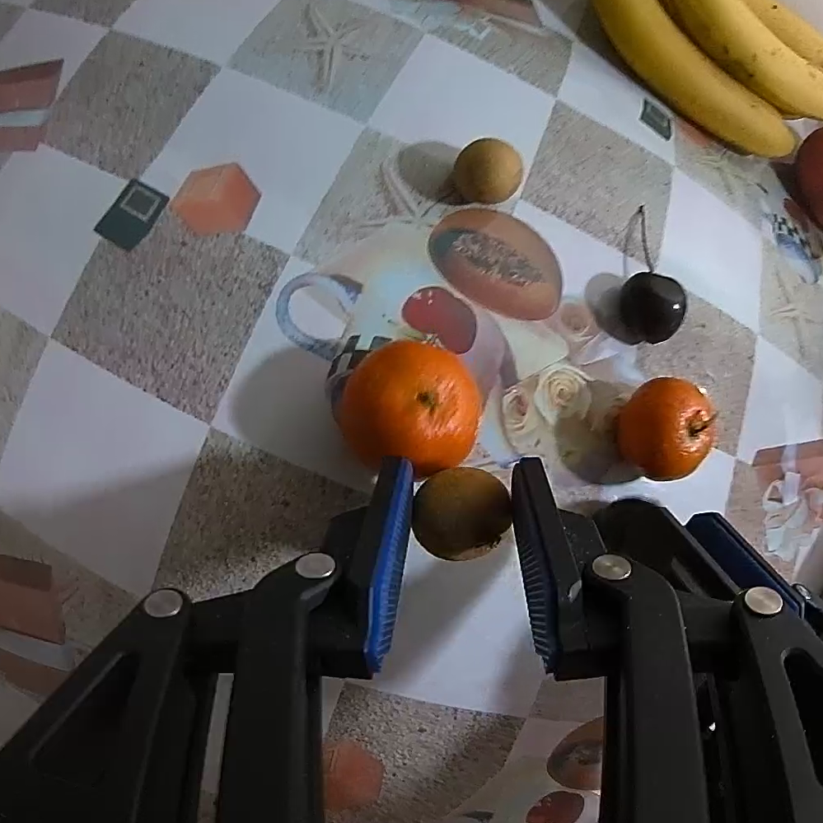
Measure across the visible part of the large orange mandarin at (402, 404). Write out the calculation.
Actual size ~ 3.9 cm
Endpoints: (340, 391), (479, 422)
Size in the image = sqrt((479 - 340)**2 + (422 - 391)**2) = 142 px
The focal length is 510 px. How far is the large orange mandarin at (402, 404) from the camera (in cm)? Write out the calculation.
Distance = focal length * actual size / size in the image = 510 * 3.9 / 142 = 14.0 cm
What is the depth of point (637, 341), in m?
0.195
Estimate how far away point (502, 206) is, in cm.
19.1
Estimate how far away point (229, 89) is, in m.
0.168
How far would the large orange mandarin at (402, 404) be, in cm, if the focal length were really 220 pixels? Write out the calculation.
Distance = focal length * actual size / size in the image = 220 * 3.9 / 142 = 6.0 cm
